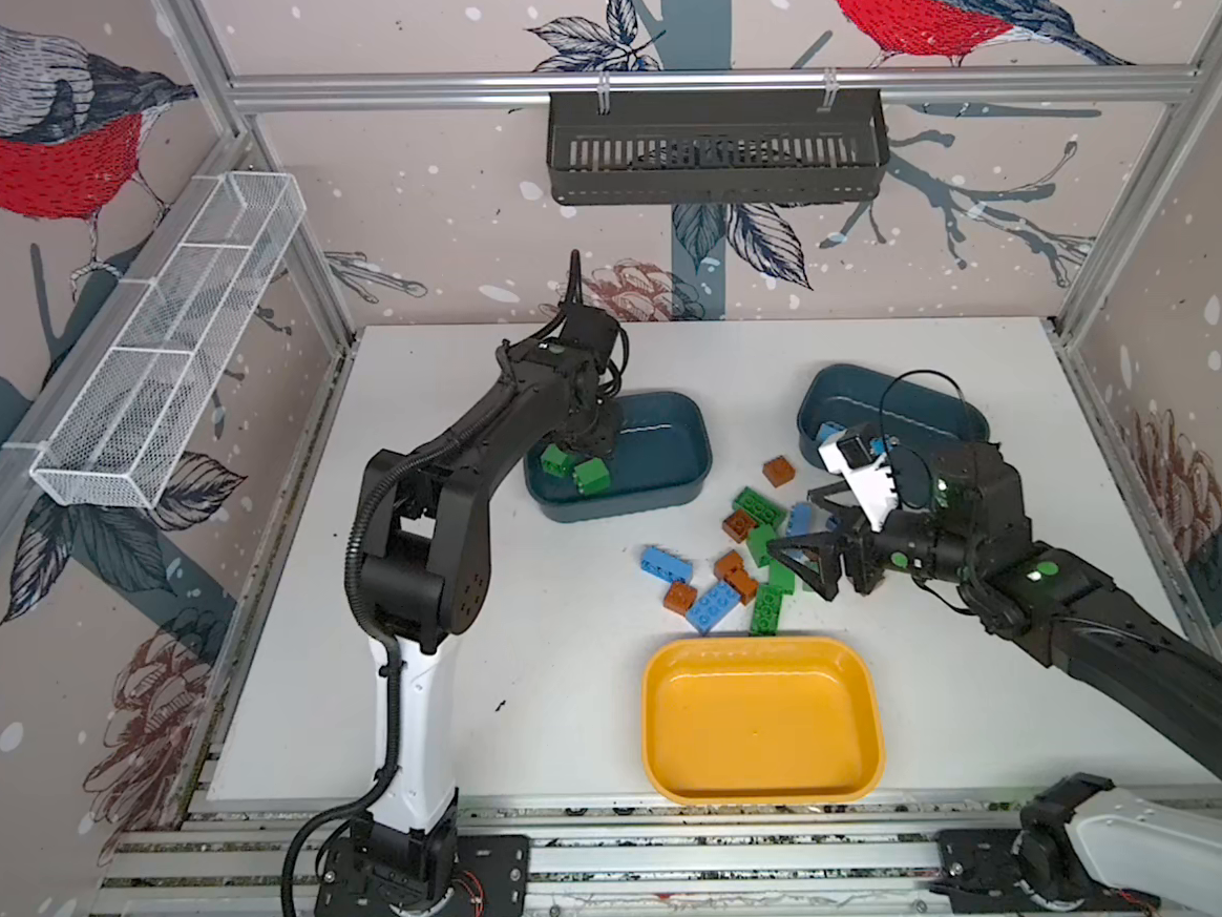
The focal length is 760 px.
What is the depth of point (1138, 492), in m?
1.102
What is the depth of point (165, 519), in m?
0.865
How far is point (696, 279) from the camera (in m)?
1.235
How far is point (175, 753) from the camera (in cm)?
86.5
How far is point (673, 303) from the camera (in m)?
1.274
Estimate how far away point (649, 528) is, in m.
1.006
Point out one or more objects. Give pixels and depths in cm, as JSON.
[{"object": "white wire mesh shelf", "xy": [190, 308], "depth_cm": 84.1}, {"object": "black hanging wire basket", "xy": [617, 147], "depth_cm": 110.1}, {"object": "yellow plastic tray", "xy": [730, 720], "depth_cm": 84.5}]
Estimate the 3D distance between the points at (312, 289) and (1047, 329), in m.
1.191
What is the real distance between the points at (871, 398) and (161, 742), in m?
0.987
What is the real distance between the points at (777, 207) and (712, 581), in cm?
56.0
